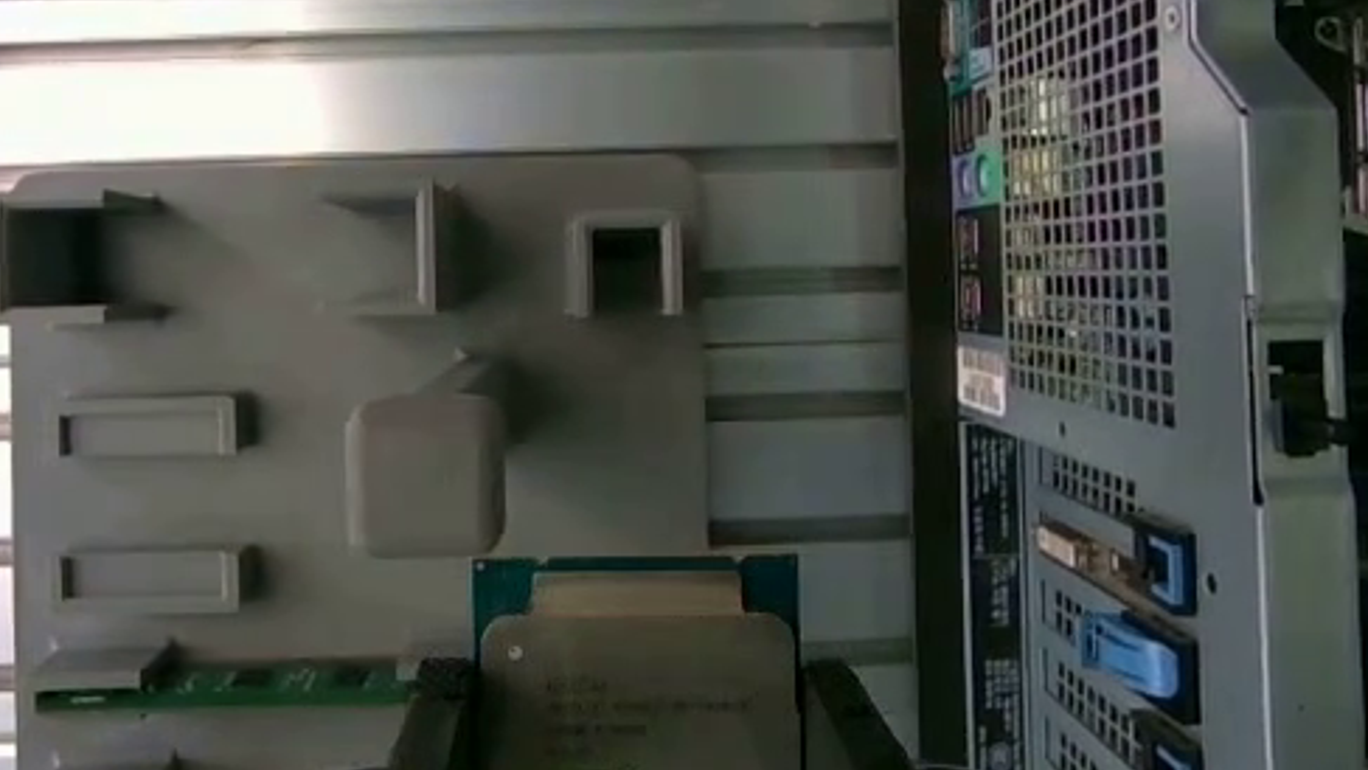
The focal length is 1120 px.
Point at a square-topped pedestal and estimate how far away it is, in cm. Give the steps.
Position in the image: (428, 473)
Edge pixels: (346, 456), (504, 456)
Size in the image = 504 − 346 = 158 px
Real size ≈ 3.0 cm
Distance from the camera = focal length × real size ÷ size in the image = 1120 × 3.0 ÷ 158 = 21.3 cm
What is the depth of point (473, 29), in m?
0.36
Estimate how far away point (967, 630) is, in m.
0.34
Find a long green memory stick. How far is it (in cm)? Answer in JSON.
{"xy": [223, 687], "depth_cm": 32.8}
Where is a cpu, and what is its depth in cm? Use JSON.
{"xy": [636, 715], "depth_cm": 14.3}
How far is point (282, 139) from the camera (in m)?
0.36
